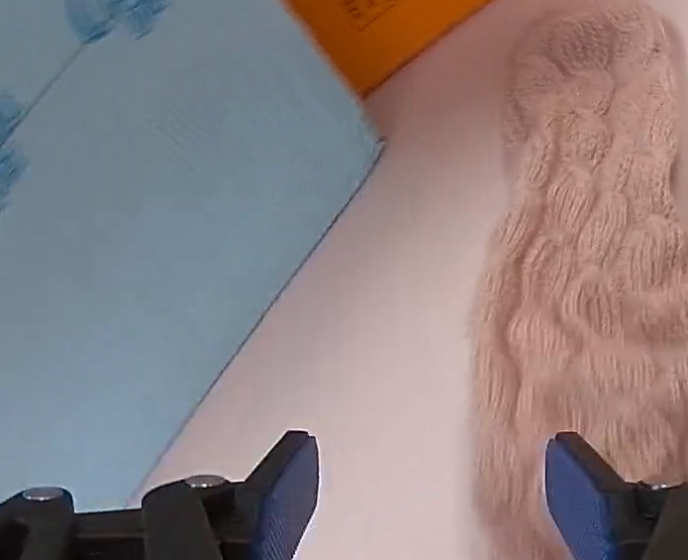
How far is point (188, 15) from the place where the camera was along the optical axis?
24.8 cm

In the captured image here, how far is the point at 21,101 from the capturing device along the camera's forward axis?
0.722 ft

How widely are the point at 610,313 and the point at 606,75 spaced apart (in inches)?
4.23

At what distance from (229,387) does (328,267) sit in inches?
2.49

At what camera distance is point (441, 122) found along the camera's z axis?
12.21 inches

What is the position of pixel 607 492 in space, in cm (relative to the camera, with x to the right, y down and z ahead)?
(4.0, 3.3, 10.6)

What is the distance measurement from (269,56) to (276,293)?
10.0cm

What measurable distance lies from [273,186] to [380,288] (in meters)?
0.07

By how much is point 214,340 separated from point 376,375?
0.08 m

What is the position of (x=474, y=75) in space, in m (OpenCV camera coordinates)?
(0.057, -0.091, 0.315)

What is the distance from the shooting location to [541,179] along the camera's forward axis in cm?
24.0

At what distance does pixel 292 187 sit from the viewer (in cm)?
30.6

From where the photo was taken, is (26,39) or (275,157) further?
(275,157)

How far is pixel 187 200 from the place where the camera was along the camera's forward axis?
0.28 metres

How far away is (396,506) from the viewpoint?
22.9 cm

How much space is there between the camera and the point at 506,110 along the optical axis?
28.3 centimetres

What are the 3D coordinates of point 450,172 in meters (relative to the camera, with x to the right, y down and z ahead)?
(0.042, -0.043, 0.290)

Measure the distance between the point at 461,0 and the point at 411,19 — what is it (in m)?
0.03

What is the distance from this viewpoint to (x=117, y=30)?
0.767ft

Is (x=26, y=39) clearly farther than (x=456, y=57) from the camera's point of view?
No
